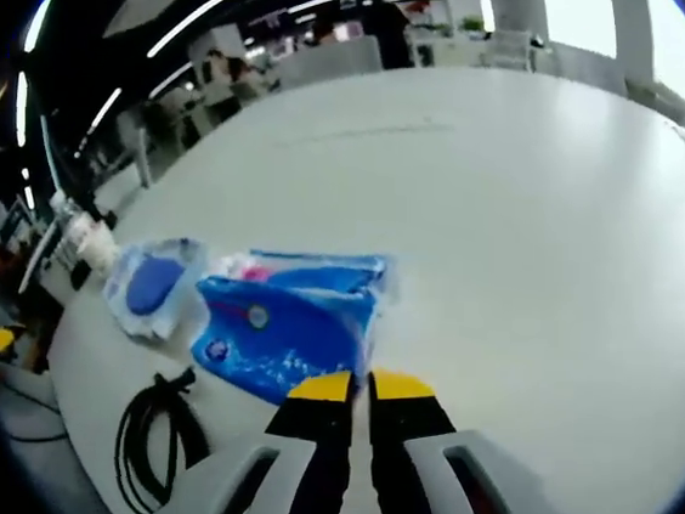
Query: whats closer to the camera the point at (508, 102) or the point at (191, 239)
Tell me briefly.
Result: Looks like the point at (191, 239).
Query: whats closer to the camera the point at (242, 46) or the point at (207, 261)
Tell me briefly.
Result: Looks like the point at (207, 261).
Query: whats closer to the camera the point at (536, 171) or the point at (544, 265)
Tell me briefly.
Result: Looks like the point at (544, 265).
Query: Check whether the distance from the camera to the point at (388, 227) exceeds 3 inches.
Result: Yes.
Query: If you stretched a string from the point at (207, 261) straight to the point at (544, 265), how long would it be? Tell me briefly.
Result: approx 11.8 inches
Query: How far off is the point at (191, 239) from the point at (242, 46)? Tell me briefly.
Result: roughly 157.4 inches
